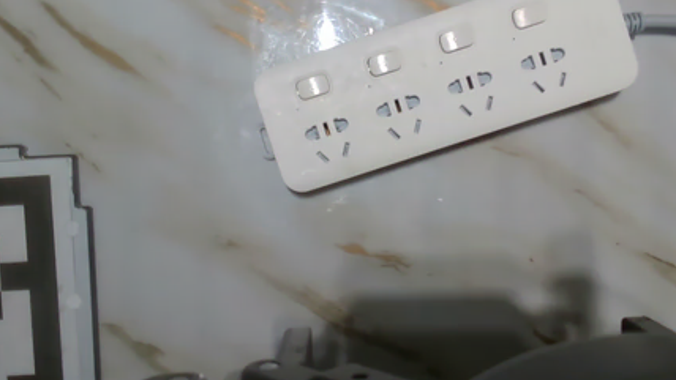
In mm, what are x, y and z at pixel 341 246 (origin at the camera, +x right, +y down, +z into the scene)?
(2, 34, 428)

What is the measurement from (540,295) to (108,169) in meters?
0.270

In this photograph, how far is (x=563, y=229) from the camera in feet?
1.401

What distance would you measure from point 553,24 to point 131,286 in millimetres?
288

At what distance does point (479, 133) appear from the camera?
0.398 meters

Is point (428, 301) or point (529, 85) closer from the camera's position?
point (529, 85)

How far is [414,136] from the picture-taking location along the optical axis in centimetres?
39.8

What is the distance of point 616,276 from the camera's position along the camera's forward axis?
1.404 feet

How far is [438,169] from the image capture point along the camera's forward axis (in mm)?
426

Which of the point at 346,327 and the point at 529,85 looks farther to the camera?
the point at 346,327

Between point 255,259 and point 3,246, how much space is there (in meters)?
0.148

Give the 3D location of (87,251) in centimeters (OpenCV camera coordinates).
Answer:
(-14.9, 3.7, 42.8)

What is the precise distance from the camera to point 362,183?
0.427 meters

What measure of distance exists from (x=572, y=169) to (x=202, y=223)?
22.3 cm

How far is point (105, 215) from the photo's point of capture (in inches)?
16.94

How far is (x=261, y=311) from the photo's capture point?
43.0 cm

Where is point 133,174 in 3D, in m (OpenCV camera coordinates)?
(-0.123, -0.010, 0.429)

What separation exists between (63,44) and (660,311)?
39.0 cm

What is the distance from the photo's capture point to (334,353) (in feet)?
1.412

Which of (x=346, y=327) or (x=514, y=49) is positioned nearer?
(x=514, y=49)

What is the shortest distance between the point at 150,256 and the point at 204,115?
90mm
